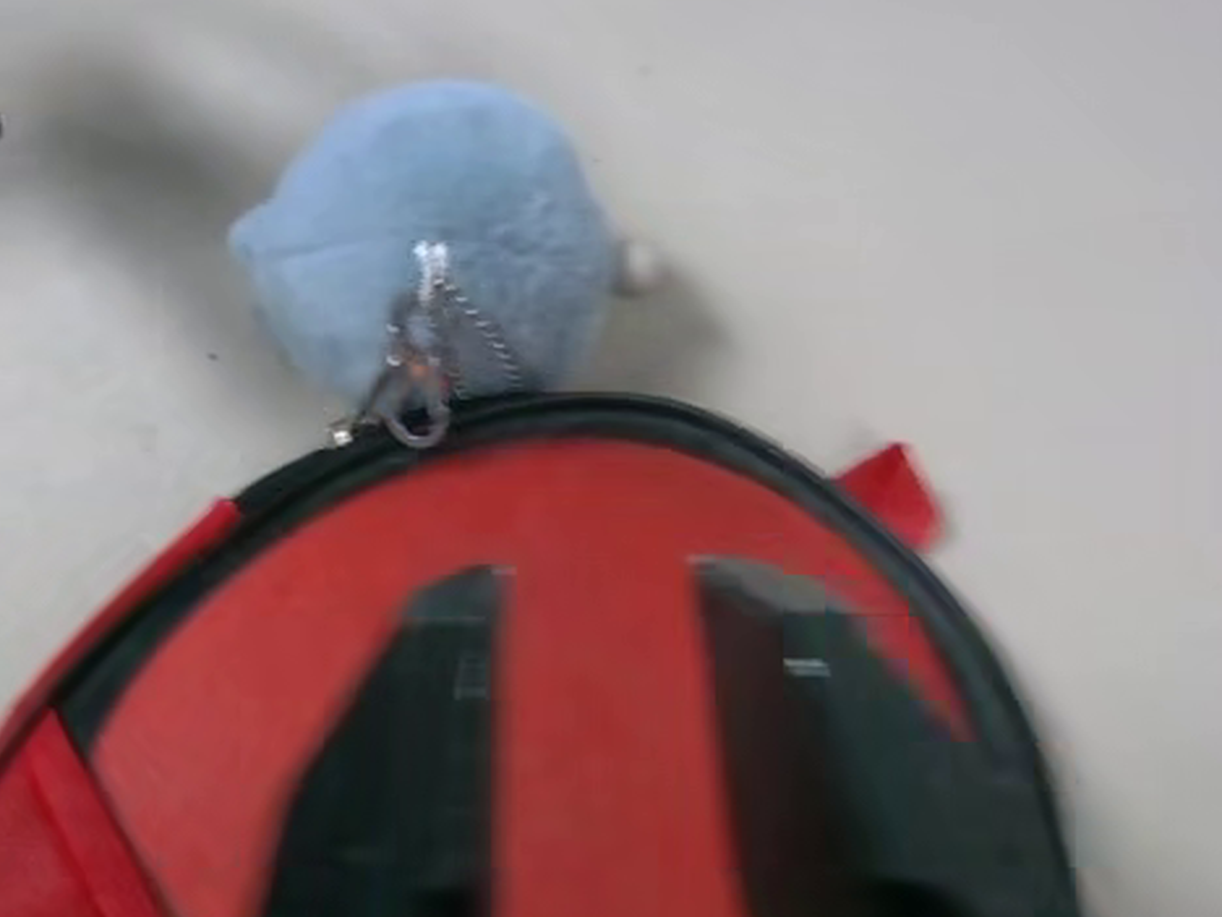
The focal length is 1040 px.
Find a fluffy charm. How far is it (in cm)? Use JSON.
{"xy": [429, 254], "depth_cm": 21.1}
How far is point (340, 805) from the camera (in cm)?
6.8
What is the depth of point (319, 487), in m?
0.22
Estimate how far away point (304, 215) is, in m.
0.22
